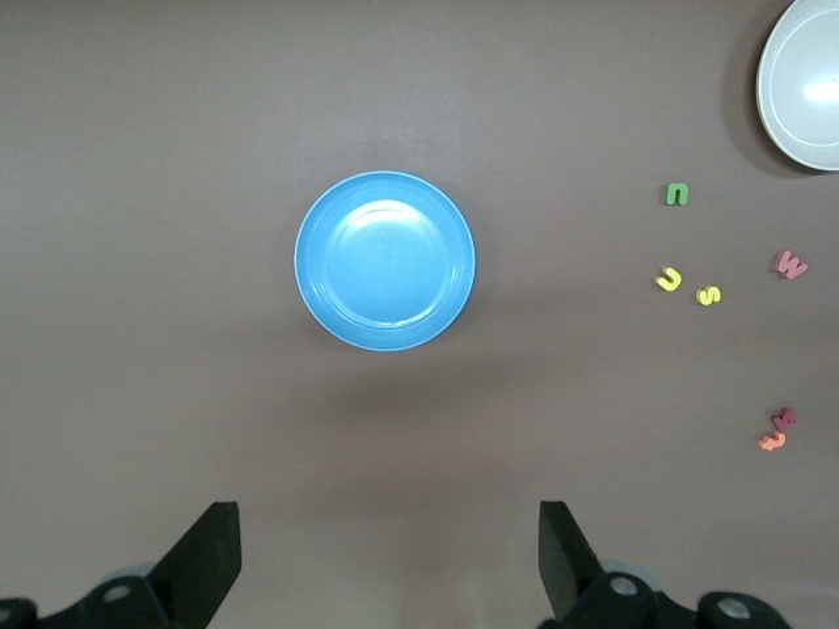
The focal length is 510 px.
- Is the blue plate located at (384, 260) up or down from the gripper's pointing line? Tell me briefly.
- You'd move up.
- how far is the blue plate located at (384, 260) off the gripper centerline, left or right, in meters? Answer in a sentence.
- The left/right displacement of the blue plate located at (384, 260) relative to the tool tip is 0.034 meters to the left.
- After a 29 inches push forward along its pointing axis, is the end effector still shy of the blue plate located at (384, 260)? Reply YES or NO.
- NO
